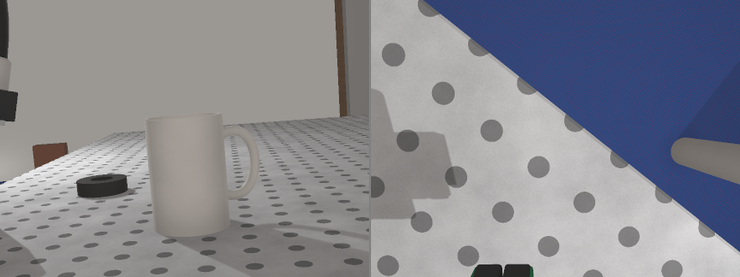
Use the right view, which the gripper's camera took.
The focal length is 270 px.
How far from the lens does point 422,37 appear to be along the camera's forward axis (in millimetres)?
156

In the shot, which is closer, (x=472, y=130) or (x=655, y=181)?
(x=472, y=130)

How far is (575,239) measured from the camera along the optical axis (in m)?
0.168

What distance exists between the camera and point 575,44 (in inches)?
33.23

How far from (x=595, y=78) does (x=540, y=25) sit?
23.6 centimetres

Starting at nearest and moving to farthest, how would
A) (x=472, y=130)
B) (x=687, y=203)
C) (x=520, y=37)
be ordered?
(x=472, y=130)
(x=520, y=37)
(x=687, y=203)

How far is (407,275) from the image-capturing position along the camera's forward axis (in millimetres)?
166

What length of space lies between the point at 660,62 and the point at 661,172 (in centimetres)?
35.3

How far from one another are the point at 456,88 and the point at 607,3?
812mm

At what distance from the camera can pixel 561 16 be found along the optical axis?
837mm

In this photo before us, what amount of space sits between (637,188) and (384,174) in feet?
0.512

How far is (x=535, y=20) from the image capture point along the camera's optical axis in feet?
2.739

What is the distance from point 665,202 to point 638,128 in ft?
2.400

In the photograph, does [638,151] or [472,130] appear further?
[638,151]

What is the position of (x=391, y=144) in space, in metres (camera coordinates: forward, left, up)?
(0.160, 0.099, -0.004)

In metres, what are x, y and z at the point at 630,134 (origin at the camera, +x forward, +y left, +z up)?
(0.869, -0.243, 0.013)

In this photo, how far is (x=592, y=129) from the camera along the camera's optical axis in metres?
0.864

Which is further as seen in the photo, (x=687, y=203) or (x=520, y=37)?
(x=687, y=203)

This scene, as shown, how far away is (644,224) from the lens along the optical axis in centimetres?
16.8

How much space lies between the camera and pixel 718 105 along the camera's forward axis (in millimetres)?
872

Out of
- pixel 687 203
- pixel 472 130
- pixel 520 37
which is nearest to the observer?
pixel 472 130

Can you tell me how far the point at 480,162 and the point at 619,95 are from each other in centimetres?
75.5

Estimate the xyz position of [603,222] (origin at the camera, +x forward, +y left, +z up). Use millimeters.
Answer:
(168, -30, -53)
